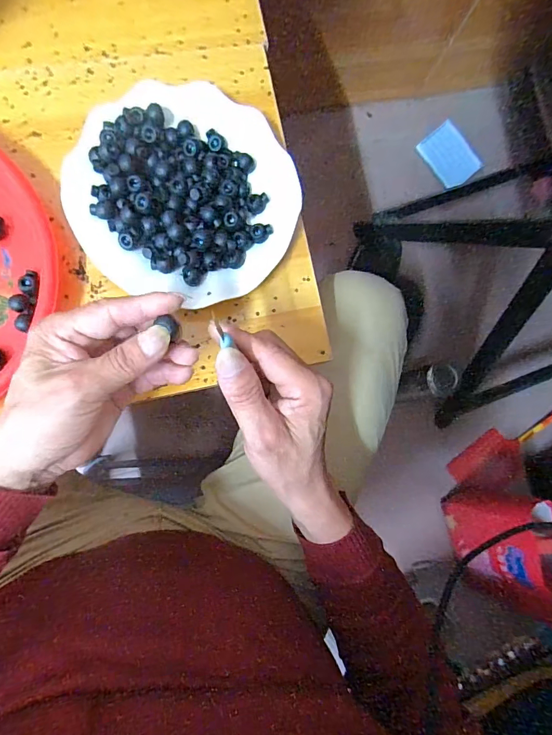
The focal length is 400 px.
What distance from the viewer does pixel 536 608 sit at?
695mm

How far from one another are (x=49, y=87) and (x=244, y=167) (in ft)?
0.601

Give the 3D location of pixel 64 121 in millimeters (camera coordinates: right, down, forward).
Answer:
(-185, -211, 373)

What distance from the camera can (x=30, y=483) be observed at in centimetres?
24.5

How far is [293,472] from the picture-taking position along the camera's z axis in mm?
263

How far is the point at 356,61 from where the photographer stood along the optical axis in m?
0.894

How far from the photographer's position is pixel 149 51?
0.391m

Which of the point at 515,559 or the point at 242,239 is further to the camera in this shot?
the point at 515,559

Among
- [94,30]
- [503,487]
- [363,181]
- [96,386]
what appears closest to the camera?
[96,386]

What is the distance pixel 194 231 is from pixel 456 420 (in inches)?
29.79

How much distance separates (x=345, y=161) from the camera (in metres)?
0.965

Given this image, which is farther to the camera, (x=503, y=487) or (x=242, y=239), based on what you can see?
(x=503, y=487)

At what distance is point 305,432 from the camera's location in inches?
10.18

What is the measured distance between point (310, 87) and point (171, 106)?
2.178ft

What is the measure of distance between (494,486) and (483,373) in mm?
243

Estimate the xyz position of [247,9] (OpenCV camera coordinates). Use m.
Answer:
(-0.027, -0.322, 0.409)

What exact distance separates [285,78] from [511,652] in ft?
3.615

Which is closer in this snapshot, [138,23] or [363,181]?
[138,23]

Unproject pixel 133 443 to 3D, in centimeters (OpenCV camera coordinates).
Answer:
(-30.5, 16.7, 83.2)

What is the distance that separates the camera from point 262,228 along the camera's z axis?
1.162 ft

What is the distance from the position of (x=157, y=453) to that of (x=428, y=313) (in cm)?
66.7

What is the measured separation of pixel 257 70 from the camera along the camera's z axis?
40.1 cm

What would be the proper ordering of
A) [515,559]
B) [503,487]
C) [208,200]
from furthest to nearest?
[503,487] → [515,559] → [208,200]
